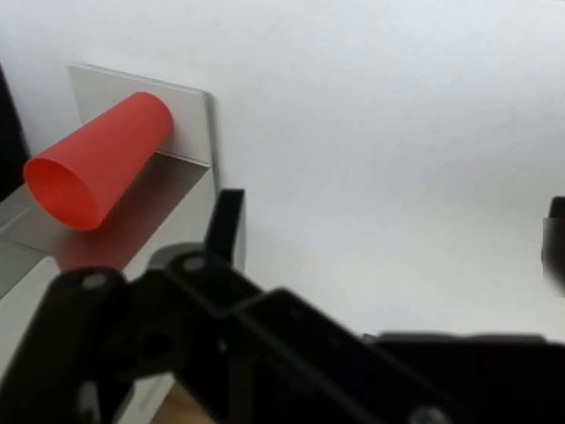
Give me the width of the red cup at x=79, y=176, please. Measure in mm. 77 millimetres
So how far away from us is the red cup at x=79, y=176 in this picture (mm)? 503 millimetres
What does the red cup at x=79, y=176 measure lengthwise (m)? 0.160 metres
